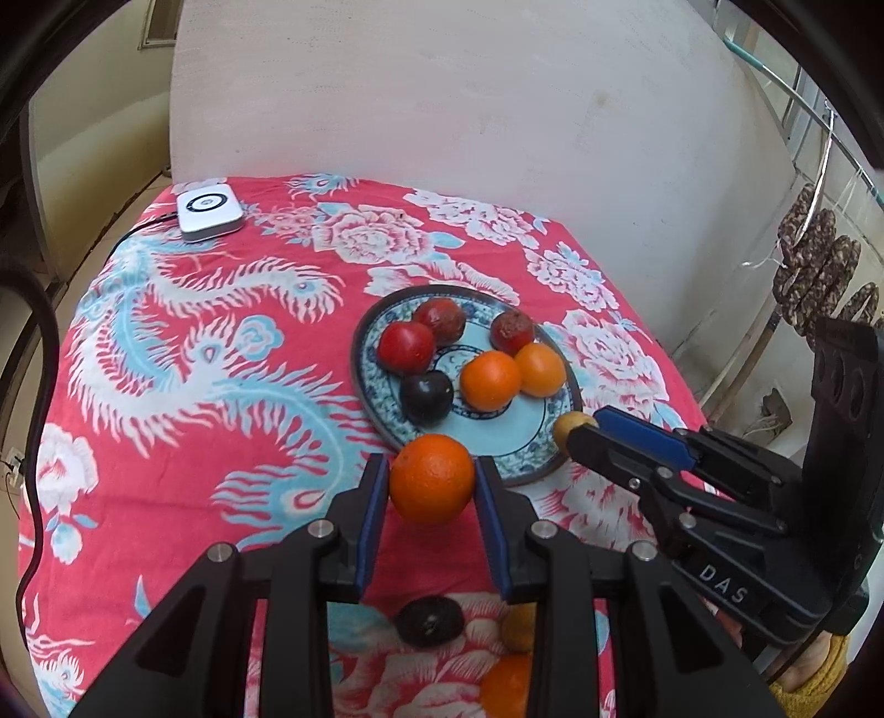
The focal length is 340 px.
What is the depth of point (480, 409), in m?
0.181
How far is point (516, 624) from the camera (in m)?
0.113
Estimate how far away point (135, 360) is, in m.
0.148
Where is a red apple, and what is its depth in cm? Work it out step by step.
Location: (406, 345)
Edges: (380, 338), (432, 357)
Span in pixels = √((432 - 380)² + (357 - 338)²) = 55 px
Actual span ≈ 2.9 cm
Depth = focal length × actual span / span in pixels = 340 × 2.9 / 55 = 17.9 cm
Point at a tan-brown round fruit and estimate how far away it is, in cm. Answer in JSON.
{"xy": [569, 417], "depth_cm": 15.6}
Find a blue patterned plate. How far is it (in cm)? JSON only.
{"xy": [514, 434], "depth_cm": 19.0}
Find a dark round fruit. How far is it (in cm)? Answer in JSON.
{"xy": [428, 622], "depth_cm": 10.5}
